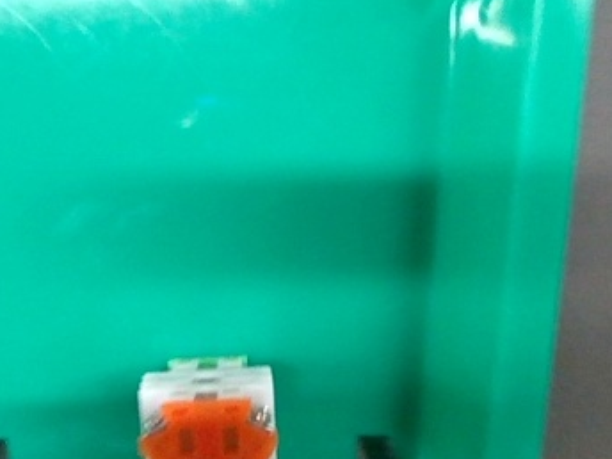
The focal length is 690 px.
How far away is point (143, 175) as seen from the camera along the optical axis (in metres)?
0.190

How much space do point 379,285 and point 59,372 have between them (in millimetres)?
99

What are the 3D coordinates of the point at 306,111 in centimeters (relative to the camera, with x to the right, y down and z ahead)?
(0.0, -3.3, 19.2)

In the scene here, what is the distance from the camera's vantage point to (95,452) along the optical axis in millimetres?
207

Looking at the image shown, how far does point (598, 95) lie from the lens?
20.2 cm

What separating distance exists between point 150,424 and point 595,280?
0.446ft

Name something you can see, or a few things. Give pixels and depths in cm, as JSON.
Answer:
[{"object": "white orange-accented button", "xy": [210, 447], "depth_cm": 18.0}, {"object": "tray floor", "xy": [9, 152], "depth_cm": 18.4}]

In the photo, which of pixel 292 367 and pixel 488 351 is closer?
pixel 488 351

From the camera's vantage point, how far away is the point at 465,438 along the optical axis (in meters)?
0.196

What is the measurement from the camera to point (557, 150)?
17.4cm

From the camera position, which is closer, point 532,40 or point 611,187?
point 532,40

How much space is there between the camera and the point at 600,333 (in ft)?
0.717

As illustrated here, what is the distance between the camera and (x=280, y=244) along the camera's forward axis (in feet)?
0.654

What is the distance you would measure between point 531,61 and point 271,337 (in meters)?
0.102

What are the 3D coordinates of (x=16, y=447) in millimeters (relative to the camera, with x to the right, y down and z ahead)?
(-89, 67, 203)

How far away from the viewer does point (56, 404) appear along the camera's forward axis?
0.663 feet

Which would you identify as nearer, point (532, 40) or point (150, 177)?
point (532, 40)
